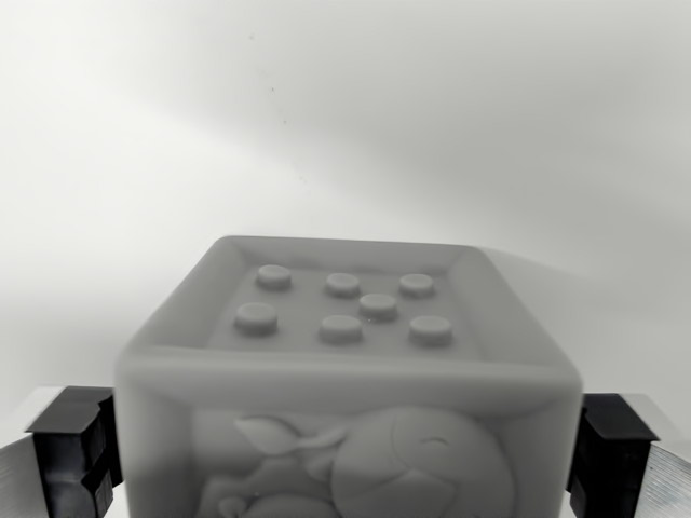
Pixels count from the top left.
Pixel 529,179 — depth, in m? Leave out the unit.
0.107
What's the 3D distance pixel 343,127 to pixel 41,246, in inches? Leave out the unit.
2.6
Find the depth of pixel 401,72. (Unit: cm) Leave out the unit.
10.2
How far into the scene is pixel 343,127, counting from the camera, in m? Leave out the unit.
0.104
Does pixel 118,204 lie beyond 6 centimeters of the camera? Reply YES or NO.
YES.
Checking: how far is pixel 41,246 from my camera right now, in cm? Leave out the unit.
11.2
